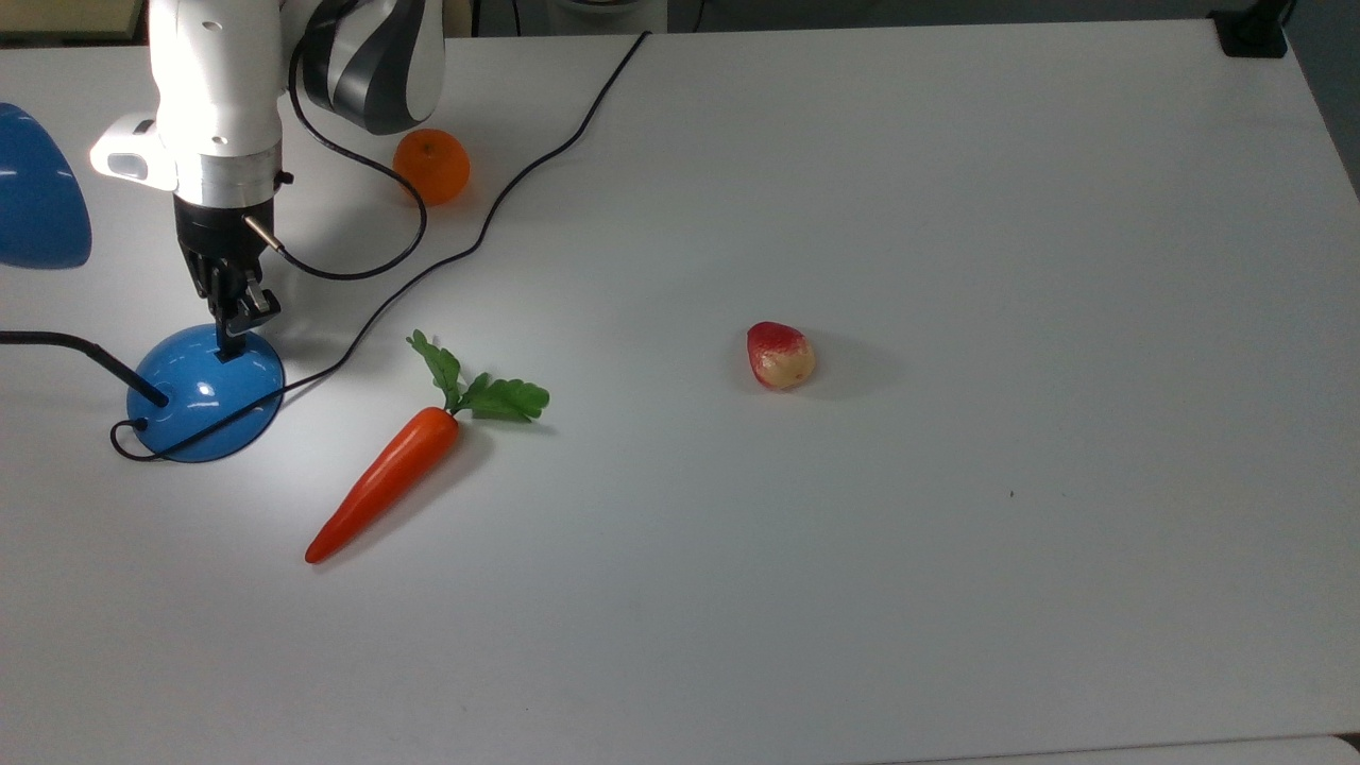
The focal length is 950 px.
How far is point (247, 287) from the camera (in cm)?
79.3
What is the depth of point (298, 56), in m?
0.722
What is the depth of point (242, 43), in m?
0.655
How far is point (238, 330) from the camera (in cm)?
82.5
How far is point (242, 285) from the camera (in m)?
0.791
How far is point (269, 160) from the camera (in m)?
0.731
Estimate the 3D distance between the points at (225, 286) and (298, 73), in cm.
19.6
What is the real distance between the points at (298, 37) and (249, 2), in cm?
7.2
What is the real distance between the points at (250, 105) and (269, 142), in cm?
4.0
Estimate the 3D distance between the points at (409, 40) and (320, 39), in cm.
6.6
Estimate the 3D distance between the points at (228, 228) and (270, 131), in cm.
9.0
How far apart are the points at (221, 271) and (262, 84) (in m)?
0.186
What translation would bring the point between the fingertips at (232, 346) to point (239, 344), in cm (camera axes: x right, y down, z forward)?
1.2, -0.2, -1.1
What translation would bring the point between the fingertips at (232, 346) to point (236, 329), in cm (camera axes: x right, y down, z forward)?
2.9, -1.3, -5.4
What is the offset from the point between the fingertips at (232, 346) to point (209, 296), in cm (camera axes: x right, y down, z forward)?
0.4, -4.2, -5.0
